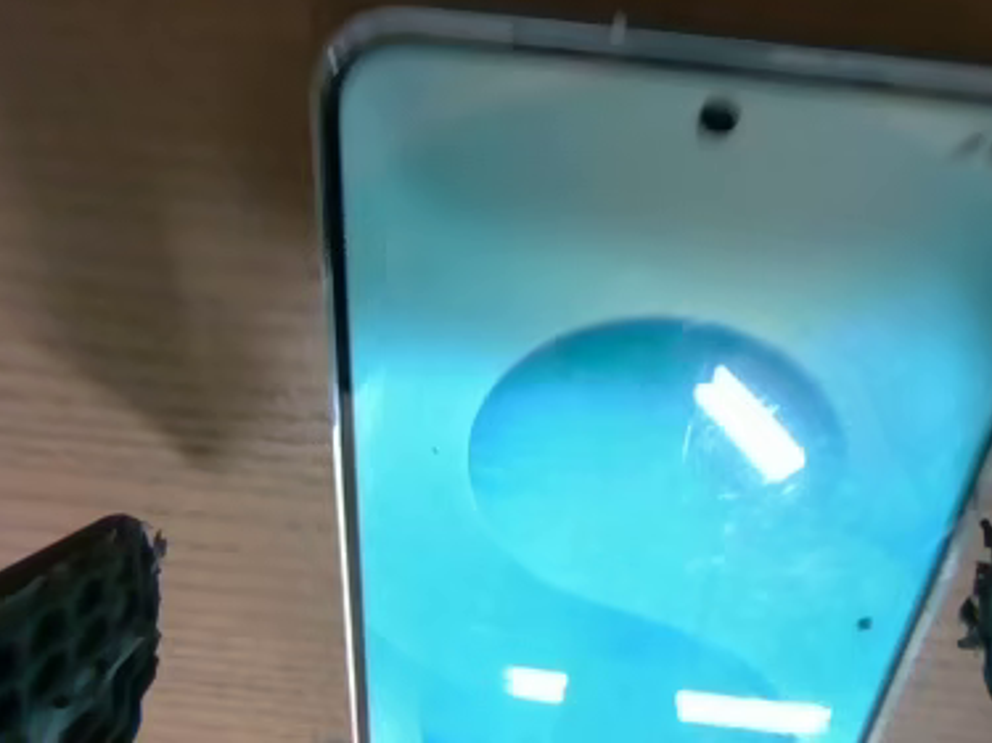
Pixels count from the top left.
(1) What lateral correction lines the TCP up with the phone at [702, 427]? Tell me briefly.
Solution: 1.6cm right to line up with the phone at [702, 427].
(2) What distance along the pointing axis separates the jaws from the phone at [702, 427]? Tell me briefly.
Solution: About 0.7cm, forward only.
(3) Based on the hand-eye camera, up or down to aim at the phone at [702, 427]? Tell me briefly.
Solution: Up from the camera's view.
